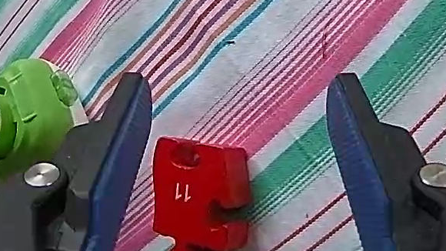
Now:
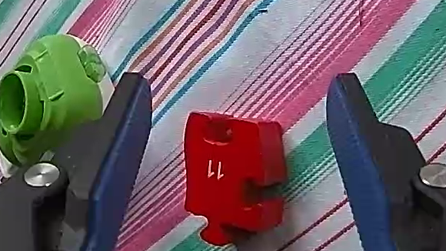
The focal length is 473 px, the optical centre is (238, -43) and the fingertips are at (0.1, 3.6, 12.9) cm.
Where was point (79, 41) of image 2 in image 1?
[52, 66]
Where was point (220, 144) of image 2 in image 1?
[187, 168]
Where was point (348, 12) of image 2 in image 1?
[312, 45]
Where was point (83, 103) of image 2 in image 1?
[55, 125]
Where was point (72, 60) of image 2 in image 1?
[45, 84]
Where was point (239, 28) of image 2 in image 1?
[207, 57]
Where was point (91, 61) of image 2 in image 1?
[64, 86]
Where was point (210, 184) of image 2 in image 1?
[177, 206]
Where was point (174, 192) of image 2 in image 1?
[146, 211]
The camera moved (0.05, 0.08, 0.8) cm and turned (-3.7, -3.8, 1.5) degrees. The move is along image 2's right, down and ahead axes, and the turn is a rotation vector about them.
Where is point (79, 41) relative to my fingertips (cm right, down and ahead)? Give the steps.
Match in image 1: (52, 66)
Lens distortion: too large to triangulate
Estimated depth ≈ 19.4 cm
Right of the camera ≈ -6.8 cm
Down from the camera ≈ 3.6 cm
Offset = (right, down, depth) - fingertips = (-6.8, 3.6, 19.4) - (0.1, 3.6, 12.9) = (-6.9, 0.0, 6.5) cm
Would the fingertips close on that exact spot? no
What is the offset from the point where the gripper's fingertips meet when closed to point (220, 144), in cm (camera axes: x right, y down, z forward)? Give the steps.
Match in image 1: (187, 168)
Lens distortion: too large to triangulate
Estimated depth ≈ 14.8 cm
Right of the camera ≈ -0.6 cm
Down from the camera ≈ 6.2 cm
Offset = (right, down, depth) - fingertips = (-0.6, 6.2, 14.8) - (0.1, 3.6, 12.9) = (-0.7, 2.6, 1.9) cm
Would the fingertips close on that exact spot? no
